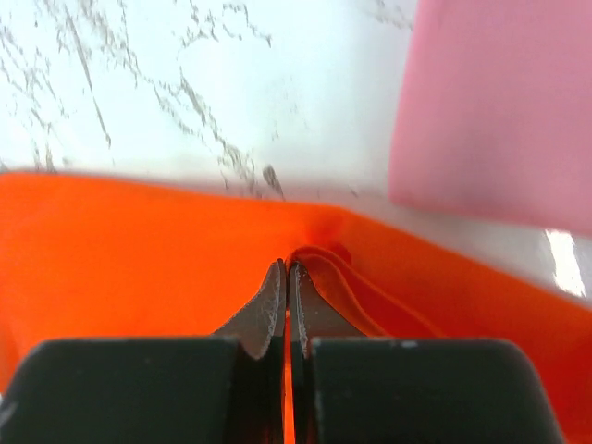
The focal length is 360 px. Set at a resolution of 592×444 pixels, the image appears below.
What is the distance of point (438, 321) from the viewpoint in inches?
5.67

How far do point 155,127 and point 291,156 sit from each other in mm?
89

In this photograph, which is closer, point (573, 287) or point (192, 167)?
point (573, 287)

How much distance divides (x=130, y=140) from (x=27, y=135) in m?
0.115

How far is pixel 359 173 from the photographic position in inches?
6.07

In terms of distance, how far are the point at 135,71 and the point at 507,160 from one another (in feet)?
0.629

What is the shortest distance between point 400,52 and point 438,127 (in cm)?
3.2

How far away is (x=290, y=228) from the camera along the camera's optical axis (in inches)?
6.75

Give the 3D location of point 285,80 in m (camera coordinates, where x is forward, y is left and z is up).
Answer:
(0.161, 0.004, 0.064)

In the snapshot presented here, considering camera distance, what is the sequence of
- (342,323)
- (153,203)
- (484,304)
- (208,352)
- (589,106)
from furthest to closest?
(153,203) > (484,304) > (589,106) > (342,323) > (208,352)

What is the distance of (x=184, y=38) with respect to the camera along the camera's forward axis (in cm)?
18.1

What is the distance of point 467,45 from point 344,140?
0.182ft

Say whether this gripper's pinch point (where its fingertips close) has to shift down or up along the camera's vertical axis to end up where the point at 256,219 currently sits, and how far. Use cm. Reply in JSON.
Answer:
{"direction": "up", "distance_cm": 2.2}

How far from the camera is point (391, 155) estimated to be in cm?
14.5

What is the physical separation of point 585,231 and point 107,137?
245 millimetres

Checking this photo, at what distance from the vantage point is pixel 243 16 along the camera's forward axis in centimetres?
16.3

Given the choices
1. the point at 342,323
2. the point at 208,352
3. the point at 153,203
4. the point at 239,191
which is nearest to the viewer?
the point at 208,352

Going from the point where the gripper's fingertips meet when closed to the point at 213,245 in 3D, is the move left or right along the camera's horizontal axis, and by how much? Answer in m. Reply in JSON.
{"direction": "left", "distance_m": 0.043}

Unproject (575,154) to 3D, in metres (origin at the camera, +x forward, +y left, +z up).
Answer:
(0.110, -0.086, 0.021)

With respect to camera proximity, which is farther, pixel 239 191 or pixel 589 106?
pixel 239 191

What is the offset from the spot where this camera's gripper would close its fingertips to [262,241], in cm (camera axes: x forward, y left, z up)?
(3.5, 1.4, 1.1)

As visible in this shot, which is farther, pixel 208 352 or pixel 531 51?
pixel 531 51

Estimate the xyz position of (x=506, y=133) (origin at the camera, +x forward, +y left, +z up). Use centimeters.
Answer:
(12.0, -7.1, 3.0)

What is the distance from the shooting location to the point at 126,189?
0.223m

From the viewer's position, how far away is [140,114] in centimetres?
20.7

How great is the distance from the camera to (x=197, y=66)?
18.1cm

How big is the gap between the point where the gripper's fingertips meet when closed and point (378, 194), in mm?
50
